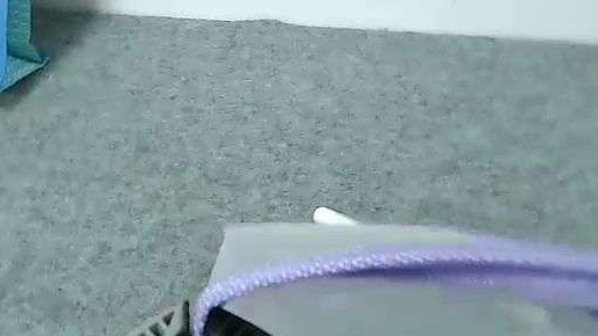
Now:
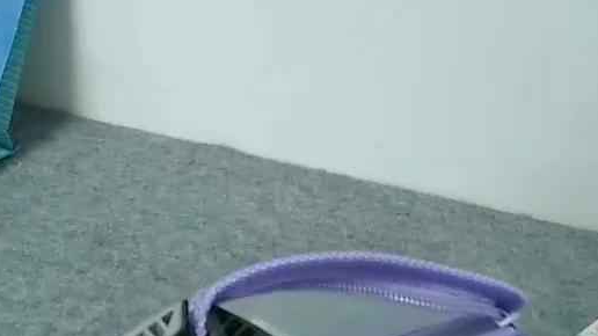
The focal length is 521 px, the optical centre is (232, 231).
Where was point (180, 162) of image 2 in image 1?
[220, 47]
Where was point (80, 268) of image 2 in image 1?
[127, 179]
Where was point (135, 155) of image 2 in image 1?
[169, 47]
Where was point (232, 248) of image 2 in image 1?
[288, 136]
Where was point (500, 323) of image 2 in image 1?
moved
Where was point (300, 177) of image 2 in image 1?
[359, 43]
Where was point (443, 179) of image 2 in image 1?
[534, 17]
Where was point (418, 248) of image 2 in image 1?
[508, 106]
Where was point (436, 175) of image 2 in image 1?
[525, 14]
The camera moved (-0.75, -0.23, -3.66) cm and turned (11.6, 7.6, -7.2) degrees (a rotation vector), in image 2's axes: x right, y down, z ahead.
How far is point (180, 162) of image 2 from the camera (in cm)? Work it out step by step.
Same point in image 1: (220, 47)
Lens distortion: small
With the camera's turn undone = (220, 47) rotated by (-11.6, -7.6, 7.2) degrees = (168, 154)
Shift in x = 168 − 180 = -12 px
Pixels from centre = 168 − 232 = -64 px
Depth = (focal length × move right − pixels from centre × move ahead) ÷ shift = (521 × (-0.75) − (-64) × (-3.66)) ÷ (-12) = (-390.75 − 234.24) ÷ (-12) = -624.99 ÷ (-12) = 52.1 cm
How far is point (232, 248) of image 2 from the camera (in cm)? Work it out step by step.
Same point in image 1: (288, 136)
Lens distortion: small
With the camera's turn undone = (288, 136) rotated by (-11.6, -7.6, 7.2) degrees = (223, 246)
Shift in x = 223 − 232 = -9 px, too small to triangulate
Depth by eye ≈ 42.8 cm
